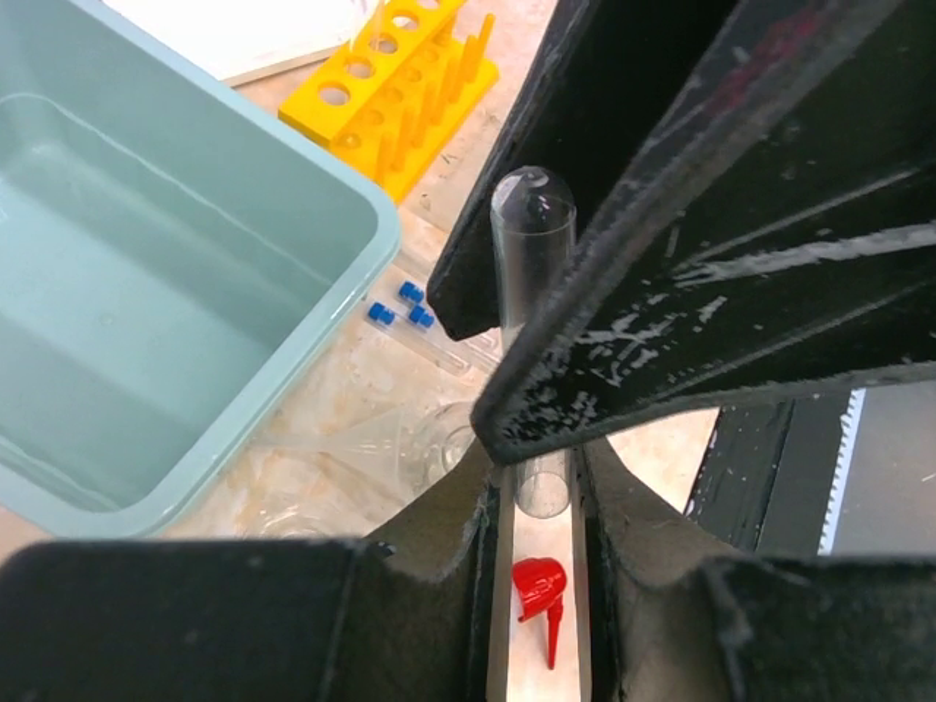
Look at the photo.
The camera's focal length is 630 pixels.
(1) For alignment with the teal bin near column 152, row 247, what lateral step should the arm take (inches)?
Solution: 10.6 in left, more or less.
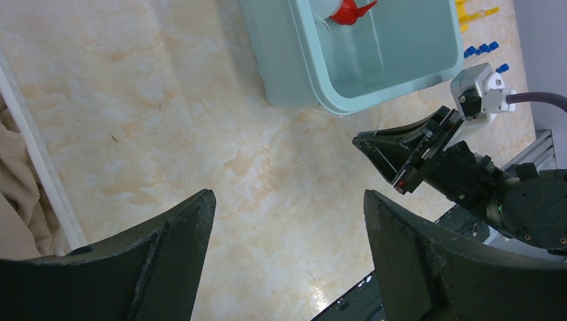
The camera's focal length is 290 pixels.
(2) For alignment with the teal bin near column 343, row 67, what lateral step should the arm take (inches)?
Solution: 3.2 in right, more or less.
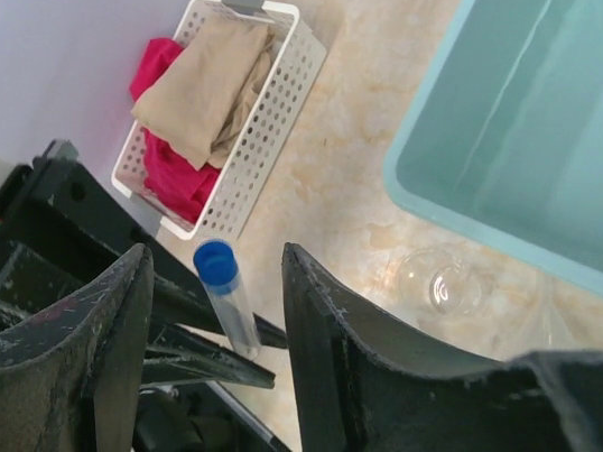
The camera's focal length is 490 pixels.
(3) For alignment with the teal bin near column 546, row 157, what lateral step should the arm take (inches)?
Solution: 10.9 in right, more or less.
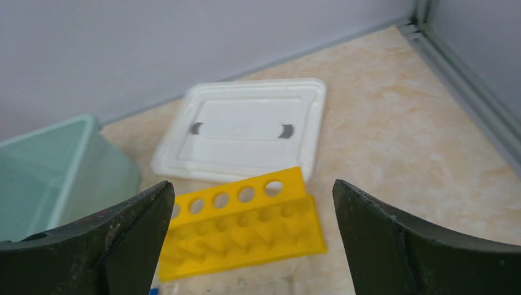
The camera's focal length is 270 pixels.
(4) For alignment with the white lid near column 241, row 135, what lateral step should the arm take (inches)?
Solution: 1.1 in left, more or less.
